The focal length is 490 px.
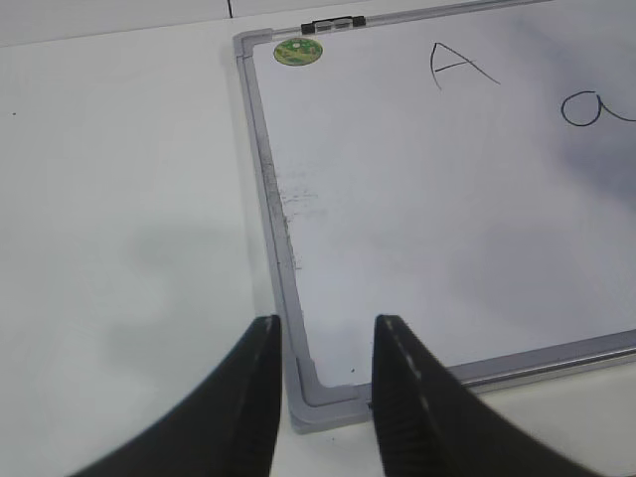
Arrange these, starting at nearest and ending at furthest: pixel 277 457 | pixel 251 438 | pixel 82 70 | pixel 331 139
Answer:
pixel 251 438
pixel 277 457
pixel 331 139
pixel 82 70

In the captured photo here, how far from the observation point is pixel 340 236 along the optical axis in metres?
0.387

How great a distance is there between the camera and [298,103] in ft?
1.640

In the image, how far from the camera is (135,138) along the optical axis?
48.1 centimetres

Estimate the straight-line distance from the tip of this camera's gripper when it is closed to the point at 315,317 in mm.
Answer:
223

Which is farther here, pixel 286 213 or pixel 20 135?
pixel 20 135

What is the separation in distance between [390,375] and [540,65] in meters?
0.520

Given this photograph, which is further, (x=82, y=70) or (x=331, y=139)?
(x=82, y=70)

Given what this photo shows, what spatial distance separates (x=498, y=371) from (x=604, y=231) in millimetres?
155

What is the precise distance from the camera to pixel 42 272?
383mm

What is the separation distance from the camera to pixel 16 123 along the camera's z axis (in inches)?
19.84

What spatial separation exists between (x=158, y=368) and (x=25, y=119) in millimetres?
334

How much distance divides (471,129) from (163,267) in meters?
0.302

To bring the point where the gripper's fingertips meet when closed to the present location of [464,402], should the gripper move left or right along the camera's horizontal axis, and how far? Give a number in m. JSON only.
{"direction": "right", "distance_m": 0.021}

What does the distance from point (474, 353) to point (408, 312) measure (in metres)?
0.049

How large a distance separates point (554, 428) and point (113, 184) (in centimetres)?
39.0

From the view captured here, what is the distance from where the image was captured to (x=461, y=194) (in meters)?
0.410

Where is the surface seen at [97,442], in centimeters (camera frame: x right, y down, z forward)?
(-13.4, 13.4, 30.0)

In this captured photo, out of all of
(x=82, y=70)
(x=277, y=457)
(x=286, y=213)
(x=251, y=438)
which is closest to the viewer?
(x=251, y=438)

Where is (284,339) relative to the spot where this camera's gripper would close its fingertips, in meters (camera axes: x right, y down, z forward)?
(-0.025, 0.048, 0.211)

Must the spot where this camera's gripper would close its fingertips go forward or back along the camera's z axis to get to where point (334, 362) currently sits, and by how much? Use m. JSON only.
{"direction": "forward", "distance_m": 0.199}

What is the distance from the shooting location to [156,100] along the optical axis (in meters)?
0.521

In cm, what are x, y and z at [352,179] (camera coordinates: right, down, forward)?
(3.0, -3.7, 42.7)

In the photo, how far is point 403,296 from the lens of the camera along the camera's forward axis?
1.145ft

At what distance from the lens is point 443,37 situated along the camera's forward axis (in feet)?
1.862

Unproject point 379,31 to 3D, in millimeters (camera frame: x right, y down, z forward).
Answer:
(72, -226, 582)

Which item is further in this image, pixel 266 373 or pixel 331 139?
pixel 331 139
